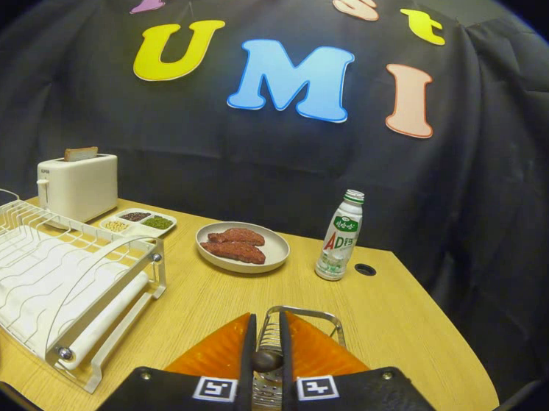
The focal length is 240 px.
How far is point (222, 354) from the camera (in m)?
0.090
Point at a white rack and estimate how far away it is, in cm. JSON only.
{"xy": [73, 283], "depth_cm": 25.1}
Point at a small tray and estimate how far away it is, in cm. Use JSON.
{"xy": [137, 228], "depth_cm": 49.4}
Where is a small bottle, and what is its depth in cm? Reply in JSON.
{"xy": [347, 217], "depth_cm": 42.2}
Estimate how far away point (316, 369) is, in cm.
7.9
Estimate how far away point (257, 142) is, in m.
0.652
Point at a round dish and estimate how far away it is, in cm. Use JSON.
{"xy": [275, 248], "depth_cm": 53.4}
